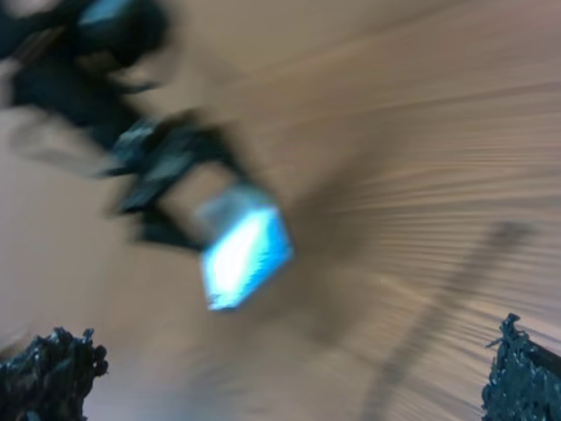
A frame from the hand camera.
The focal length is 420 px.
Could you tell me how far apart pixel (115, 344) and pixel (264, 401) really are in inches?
around 16.5 inches
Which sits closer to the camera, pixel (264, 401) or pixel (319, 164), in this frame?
pixel (264, 401)
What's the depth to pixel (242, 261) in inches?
around 13.5 inches
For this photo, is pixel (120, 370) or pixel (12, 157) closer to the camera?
pixel (120, 370)
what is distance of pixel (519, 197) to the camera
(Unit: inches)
around 13.3 inches
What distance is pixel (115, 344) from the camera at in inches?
around 29.2 inches
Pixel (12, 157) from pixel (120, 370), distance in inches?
around 18.4 inches
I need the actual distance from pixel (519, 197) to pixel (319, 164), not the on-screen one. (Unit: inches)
around 11.0 inches
